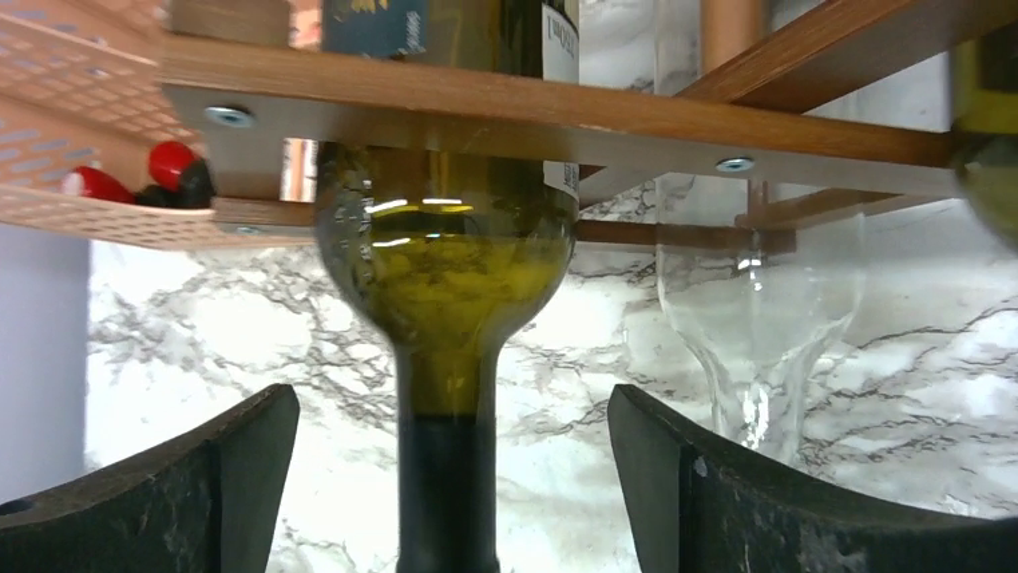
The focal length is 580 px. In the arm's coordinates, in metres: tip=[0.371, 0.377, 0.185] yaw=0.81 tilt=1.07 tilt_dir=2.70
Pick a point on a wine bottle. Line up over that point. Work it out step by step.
Wine bottle: at (447, 288)
Where the gripper would land: (459, 398)
Error right in the image ≈ 0.004 m
Error up in the image ≈ 0.026 m
Image right, in the arm's axes = (cos(yaw), sin(yaw)) = (cos(0.81), sin(0.81)) = (0.689, 0.724)
Image up, in the arm's axes = (-sin(yaw), cos(yaw)) = (-0.724, 0.689)
Move = error right × image right + error up × image up = 0.004 × (0.689, 0.724) + 0.026 × (-0.724, 0.689) = (-0.016, 0.021) m
Goal = tip + move = (0.371, 0.377) + (-0.016, 0.021) = (0.355, 0.398) m
Distance to move = √((-0.016)² + 0.021²) = 0.026 m
Lined up before moving (within 0.02 m)? 0.026 ≥ 0.02, so no
